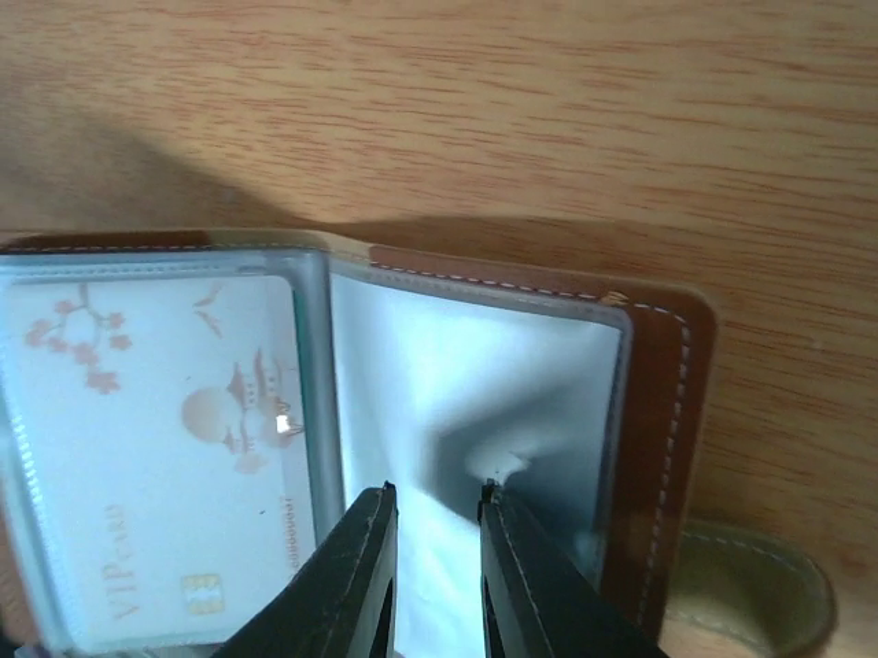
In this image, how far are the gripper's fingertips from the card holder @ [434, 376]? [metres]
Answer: 0.025m.
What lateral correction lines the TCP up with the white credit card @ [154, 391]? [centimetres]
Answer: Left 5.7cm.
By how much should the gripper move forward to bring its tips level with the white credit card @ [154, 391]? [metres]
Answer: 0.020m.
